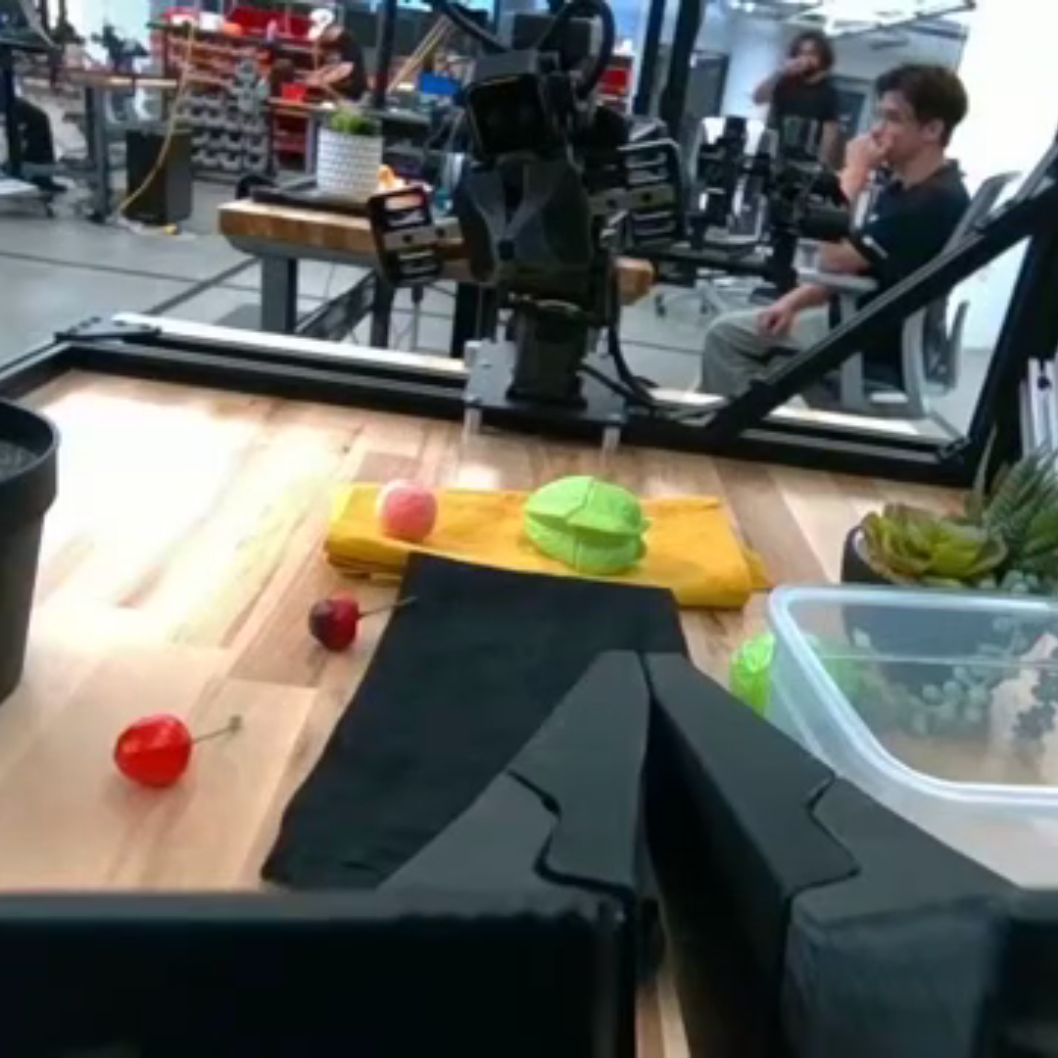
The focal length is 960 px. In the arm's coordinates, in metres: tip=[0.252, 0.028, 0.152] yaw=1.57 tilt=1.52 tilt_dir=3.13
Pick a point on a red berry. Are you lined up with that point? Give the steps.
Red berry: at (157, 739)
Where the gripper would land if lowered straight down: below the picture
Offset right in the picture ~ -0.132 m
Offset up in the picture ~ 0.179 m
Picture right, in the arm's axes = (cos(yaw), sin(yaw)) = (cos(1.57), sin(1.57)) = (0.001, 1.000)
Picture up, in the arm's axes = (-sin(yaw), cos(yaw)) = (-1.000, 0.001)
Move = offset right * picture right + offset up * picture up = -0.132 * (0.001, 1.000) + 0.179 * (-1.000, 0.001) = (-0.179, -0.132) m
New position = tip + move = (0.252, 0.028) + (-0.179, -0.132) = (0.073, -0.104) m
Length of the move = sqrt((-0.179)**2 + (-0.132)**2) = 0.222 m
Lined up (within 0.02 m)? 0.222 >= 0.02, so no
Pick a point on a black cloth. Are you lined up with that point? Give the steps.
Black cloth: at (495, 642)
Where the gripper would land if lowered straight down: below the picture
Offset right in the picture ~ -0.024 m
Offset up in the picture ~ 0.291 m
Picture right, in the arm's axes = (cos(yaw), sin(yaw)) = (cos(1.57), sin(1.57)) = (0.001, 1.000)
Picture up, in the arm's axes = (-sin(yaw), cos(yaw)) = (-1.000, 0.001)
Move = offset right * picture right + offset up * picture up = -0.024 * (0.001, 1.000) + 0.291 * (-1.000, 0.001) = (-0.291, -0.024) m
New position = tip + move = (0.252, 0.028) + (-0.291, -0.024) = (-0.039, 0.004) m
Length of the move = sqrt((-0.291)**2 + (-0.024)**2) = 0.292 m
Lined up (within 0.02 m)? 0.292 >= 0.02, so no
